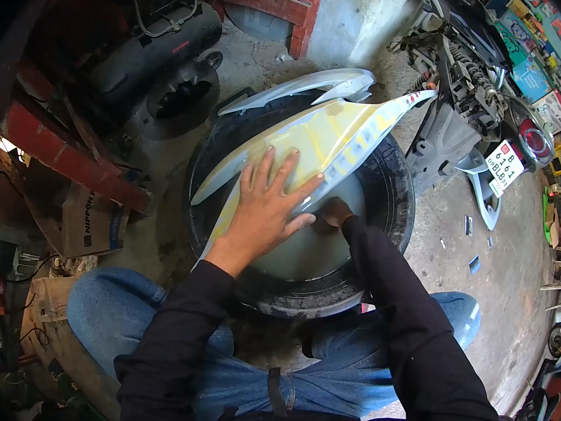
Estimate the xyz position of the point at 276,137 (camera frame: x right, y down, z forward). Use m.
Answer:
(-0.006, -0.118, 0.346)

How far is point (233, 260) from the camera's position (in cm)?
27.6

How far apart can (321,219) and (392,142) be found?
251 mm

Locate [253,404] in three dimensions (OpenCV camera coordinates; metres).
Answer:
(-0.051, 0.332, 0.269)

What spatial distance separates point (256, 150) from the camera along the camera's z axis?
1.144ft

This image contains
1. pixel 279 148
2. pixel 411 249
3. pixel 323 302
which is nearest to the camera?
pixel 279 148

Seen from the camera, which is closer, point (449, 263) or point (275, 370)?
point (275, 370)

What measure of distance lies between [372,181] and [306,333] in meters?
0.457

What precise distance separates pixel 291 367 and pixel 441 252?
67.7cm

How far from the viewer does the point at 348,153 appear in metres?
0.340

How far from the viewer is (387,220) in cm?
46.6

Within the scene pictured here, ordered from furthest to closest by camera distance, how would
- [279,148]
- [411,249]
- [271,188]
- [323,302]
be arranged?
[411,249] > [323,302] > [279,148] > [271,188]

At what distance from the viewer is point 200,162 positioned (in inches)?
16.07

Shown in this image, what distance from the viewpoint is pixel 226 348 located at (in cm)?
43.8

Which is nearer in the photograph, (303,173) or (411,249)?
(303,173)

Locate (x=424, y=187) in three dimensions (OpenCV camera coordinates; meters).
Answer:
(0.437, -0.073, 0.567)

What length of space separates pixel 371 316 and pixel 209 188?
44.6 cm

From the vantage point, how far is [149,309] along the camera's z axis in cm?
25.9

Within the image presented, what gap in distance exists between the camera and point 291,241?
50.7 cm

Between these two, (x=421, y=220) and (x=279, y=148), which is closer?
(x=279, y=148)

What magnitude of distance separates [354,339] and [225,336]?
0.303 metres

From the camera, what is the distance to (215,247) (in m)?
0.281

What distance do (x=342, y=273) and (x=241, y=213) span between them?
28.9 cm
